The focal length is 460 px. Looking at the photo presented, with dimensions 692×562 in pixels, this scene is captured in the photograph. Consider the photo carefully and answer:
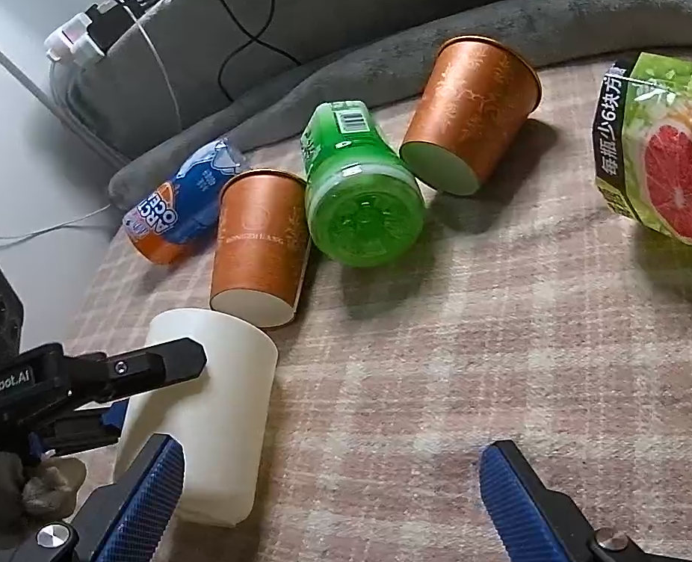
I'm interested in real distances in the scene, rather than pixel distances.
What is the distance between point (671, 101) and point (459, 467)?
16.7 cm

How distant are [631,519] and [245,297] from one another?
0.219 meters

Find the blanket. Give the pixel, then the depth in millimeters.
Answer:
(474, 374), 196 millimeters

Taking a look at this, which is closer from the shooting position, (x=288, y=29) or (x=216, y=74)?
(x=288, y=29)

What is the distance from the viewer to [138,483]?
0.083 meters

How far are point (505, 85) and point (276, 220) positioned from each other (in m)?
0.157

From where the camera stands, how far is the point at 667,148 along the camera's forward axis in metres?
0.132

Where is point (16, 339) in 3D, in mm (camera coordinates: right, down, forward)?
(-196, 31, 222)

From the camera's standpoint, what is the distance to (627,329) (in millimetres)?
167

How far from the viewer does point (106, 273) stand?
1.716 ft

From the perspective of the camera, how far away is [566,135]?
256 mm

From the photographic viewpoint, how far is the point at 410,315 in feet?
0.782

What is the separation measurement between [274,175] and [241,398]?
14.6cm

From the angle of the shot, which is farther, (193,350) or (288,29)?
(288,29)

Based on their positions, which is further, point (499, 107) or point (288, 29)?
point (288, 29)

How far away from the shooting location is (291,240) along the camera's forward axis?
272 millimetres

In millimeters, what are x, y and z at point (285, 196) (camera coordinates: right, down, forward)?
(-37, -53, 280)

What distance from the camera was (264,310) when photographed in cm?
26.8
